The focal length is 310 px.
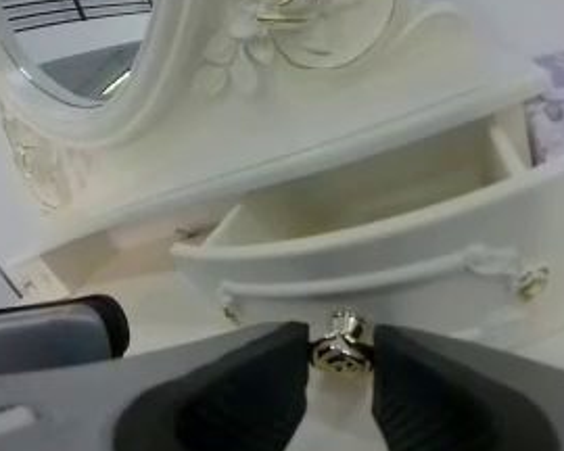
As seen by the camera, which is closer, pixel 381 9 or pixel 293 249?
pixel 293 249

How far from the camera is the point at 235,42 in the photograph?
252mm

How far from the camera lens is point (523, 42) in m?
0.181

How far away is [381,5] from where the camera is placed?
188 millimetres

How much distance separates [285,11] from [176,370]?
0.234 metres

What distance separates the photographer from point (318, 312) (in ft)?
0.418

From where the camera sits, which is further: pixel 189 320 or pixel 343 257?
pixel 189 320

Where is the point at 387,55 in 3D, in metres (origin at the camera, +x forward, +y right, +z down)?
(0.210, 0.079, -0.132)

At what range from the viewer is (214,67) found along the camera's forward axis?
274mm

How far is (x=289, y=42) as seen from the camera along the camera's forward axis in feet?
0.760

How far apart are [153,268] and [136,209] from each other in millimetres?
167

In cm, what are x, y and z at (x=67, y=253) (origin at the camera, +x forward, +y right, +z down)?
(43.5, -31.2, 4.9)

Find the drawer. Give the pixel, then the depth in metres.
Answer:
(393, 245), 0.103 metres

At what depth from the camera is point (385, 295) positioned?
0.368 ft

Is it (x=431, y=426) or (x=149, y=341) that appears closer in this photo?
(x=431, y=426)

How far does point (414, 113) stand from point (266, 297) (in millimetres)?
100

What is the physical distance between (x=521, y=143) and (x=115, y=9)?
20.495 feet

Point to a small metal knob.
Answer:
[341, 345]

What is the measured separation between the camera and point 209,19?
0.245 m
